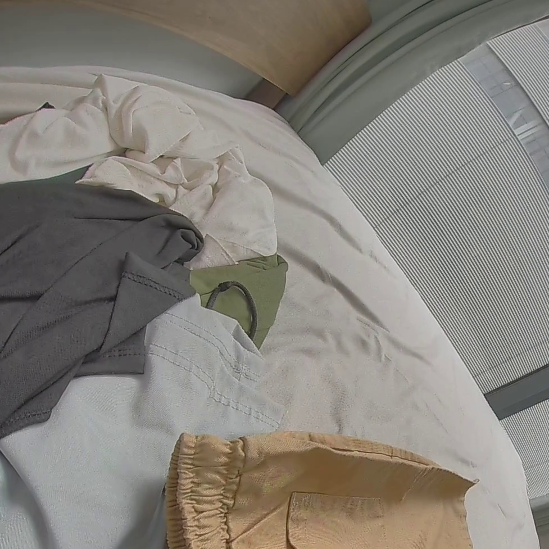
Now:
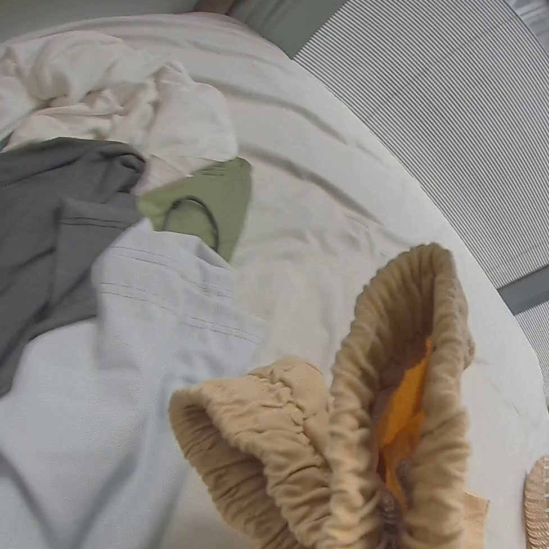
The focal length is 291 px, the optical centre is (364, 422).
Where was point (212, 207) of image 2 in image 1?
[253, 297]
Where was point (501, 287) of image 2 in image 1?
[487, 393]
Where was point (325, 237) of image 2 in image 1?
[340, 339]
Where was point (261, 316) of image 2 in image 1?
[281, 404]
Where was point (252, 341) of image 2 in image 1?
[273, 426]
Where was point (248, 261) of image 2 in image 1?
[275, 350]
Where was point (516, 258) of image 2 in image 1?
[501, 366]
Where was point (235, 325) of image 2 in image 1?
[260, 409]
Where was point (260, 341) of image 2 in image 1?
[279, 428]
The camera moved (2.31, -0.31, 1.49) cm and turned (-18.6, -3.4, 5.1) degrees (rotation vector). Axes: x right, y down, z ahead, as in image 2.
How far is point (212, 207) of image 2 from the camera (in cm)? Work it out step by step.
Same point in image 1: (253, 297)
Lens distortion: too large to triangulate
Estimated depth ≈ 18.6 cm
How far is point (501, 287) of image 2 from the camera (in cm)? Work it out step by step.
Same point in image 1: (487, 393)
Lens distortion: too large to triangulate
Estimated depth ≈ 130.7 cm
